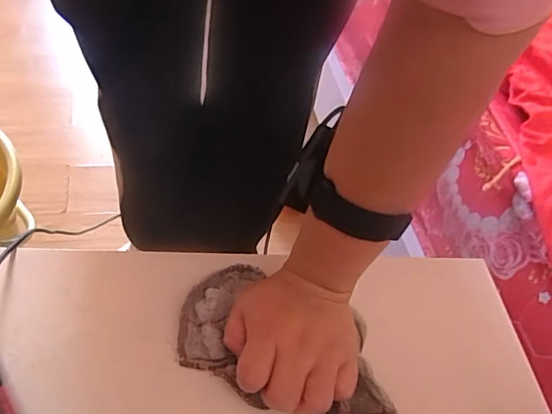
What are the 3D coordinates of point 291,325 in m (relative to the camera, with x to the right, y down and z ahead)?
(0.008, 0.089, 0.352)

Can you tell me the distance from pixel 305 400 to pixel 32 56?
1.20m

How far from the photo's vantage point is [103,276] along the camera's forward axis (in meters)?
0.43

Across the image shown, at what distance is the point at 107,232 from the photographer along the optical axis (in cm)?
92.7

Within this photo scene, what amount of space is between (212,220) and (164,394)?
47.4 centimetres

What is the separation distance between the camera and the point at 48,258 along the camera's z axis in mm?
417

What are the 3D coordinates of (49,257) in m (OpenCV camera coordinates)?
(-0.219, 0.048, 0.418)

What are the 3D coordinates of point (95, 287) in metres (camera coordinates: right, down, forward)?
(-0.173, 0.077, 0.420)

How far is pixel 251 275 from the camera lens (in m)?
0.43

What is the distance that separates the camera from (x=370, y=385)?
1.190 ft

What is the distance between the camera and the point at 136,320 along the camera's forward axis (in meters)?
0.41

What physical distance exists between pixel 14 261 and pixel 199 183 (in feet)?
1.41

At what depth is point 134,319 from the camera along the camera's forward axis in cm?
41.3

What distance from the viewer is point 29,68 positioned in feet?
3.85

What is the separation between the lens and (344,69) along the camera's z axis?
1.03 metres
